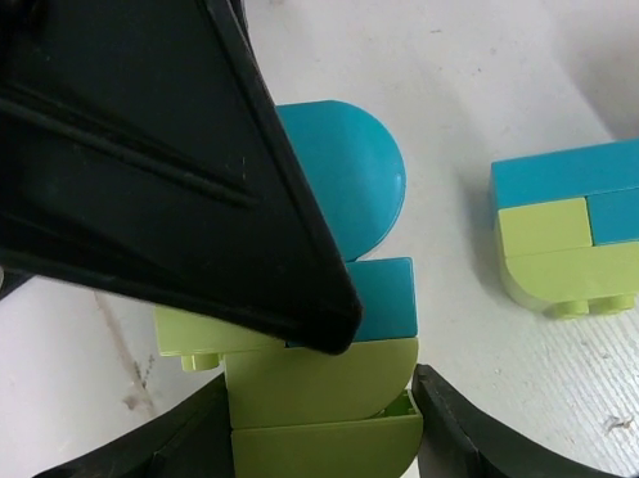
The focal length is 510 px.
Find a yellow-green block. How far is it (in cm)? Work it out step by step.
Pixel: (292, 386)
Endpoints: (229, 391), (410, 377)
Apparent size = √((410 - 229)² + (391 - 377)²) = 182 px
True size ≈ 4.3 cm
Depth = focal length × true size / apparent size = 510 × 4.3 / 182 = 12.0 cm
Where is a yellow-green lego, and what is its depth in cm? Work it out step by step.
Pixel: (570, 283)
Endpoints: (572, 249), (575, 316)
Apparent size = √((575 - 572)² + (316 - 249)²) = 67 px
True size ≈ 2.4 cm
Depth = focal length × true size / apparent size = 510 × 2.4 / 67 = 18.3 cm
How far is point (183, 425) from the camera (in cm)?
9.8
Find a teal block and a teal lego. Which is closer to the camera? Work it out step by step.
Teal block: pixel (635, 163), depth ≈ 18.3 cm
Teal lego: pixel (350, 157), depth ≈ 11.9 cm
Compare the depths: 11.9 < 18.3
Closer to the camera: teal lego
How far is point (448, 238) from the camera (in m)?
0.227
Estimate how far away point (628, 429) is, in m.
0.202
